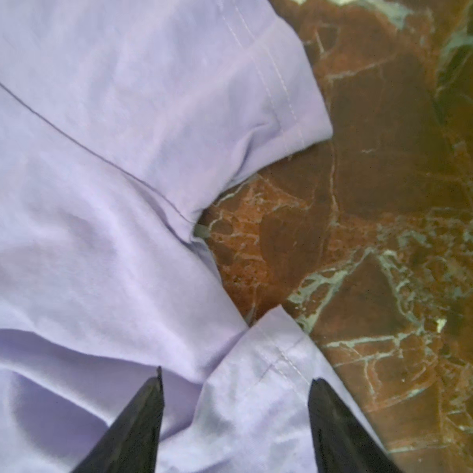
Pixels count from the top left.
camera view, up or down, to get the fingers pointed at the lavender t-shirt at column 62, row 123 -> Up
Operator check: the lavender t-shirt at column 62, row 123 left or right of TCP? -> Left
Measured only along the gripper's pointing direction, how far away from the fingertips is the lavender t-shirt at column 62, row 123, in centimetres? -> ~7.3 centimetres
